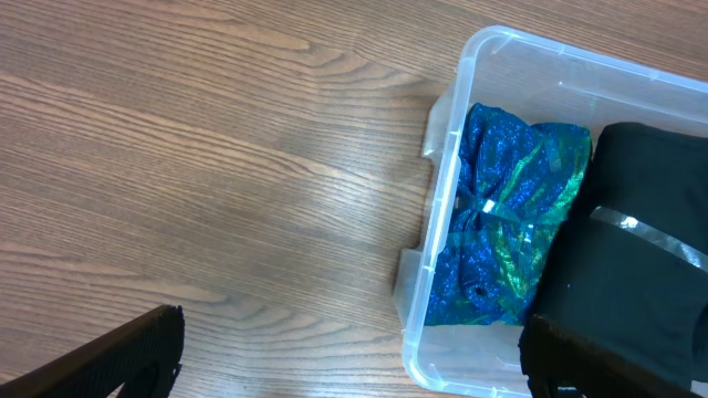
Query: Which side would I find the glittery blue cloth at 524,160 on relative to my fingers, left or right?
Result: Right.
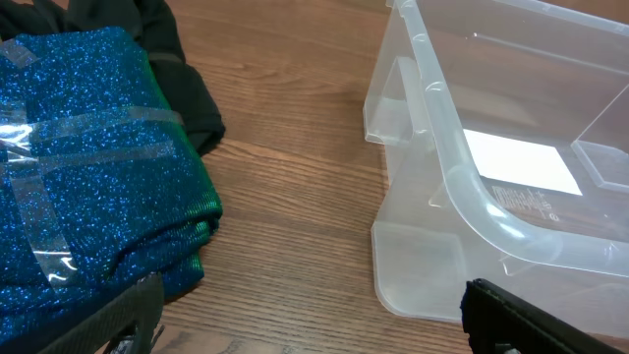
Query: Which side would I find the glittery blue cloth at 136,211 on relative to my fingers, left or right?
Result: Left.
